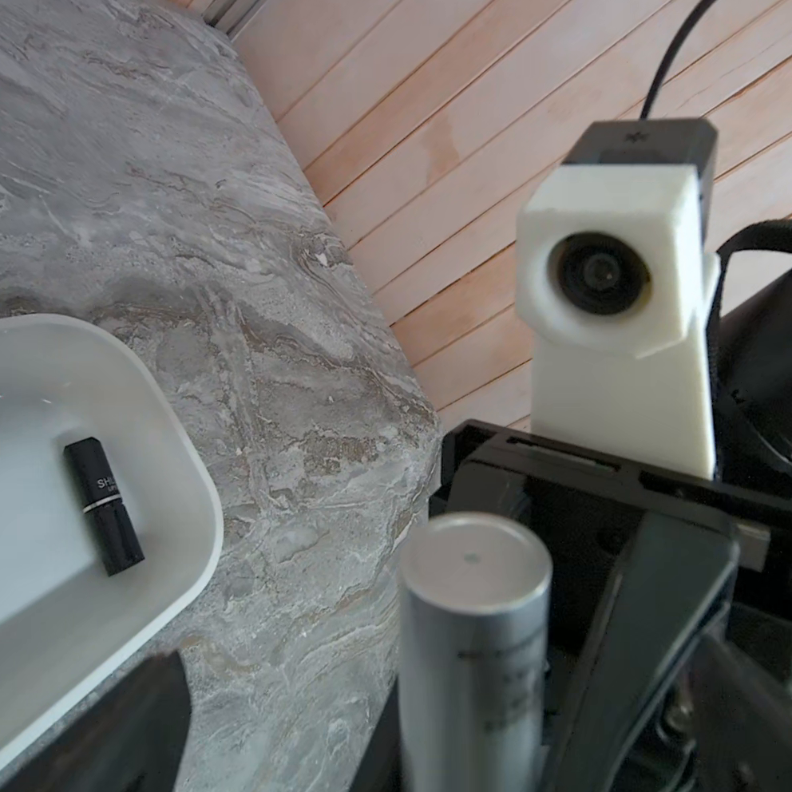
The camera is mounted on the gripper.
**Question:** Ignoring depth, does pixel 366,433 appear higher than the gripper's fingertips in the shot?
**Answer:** yes

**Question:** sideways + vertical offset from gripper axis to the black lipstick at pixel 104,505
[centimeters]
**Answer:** 19.2 cm left; 11.9 cm down

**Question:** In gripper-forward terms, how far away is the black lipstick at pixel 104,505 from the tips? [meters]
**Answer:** 0.180 m

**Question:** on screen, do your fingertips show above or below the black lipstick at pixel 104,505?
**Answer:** below

